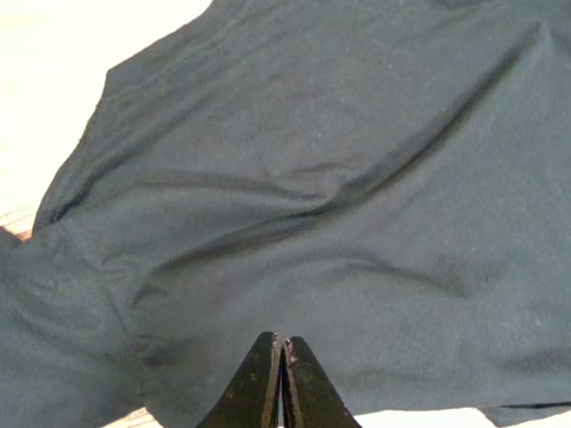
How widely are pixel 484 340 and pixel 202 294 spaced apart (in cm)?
21.8

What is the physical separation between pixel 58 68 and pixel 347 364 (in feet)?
0.976

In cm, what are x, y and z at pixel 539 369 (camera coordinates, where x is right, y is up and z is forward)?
(19.9, -12.2, 30.0)

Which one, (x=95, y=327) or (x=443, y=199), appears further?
(x=443, y=199)

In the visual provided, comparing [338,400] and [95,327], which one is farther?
[95,327]

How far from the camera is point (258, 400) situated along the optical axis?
0.203 ft

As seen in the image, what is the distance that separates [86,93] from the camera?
0.275m

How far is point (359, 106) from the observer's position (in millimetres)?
315

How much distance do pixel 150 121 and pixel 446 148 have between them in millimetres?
238

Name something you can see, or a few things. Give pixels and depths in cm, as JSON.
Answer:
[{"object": "shirt", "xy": [355, 190], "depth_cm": 30.3}]

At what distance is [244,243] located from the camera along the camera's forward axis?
28.0 cm

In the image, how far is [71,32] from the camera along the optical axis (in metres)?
0.280

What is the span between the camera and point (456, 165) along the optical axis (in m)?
0.323

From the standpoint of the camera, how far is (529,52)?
35.6cm

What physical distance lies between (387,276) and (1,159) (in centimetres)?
28.5

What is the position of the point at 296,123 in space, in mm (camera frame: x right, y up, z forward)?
(9, 71, 302)

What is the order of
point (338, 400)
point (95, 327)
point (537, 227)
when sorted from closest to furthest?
point (338, 400), point (95, 327), point (537, 227)

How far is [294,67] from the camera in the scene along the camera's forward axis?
0.309m
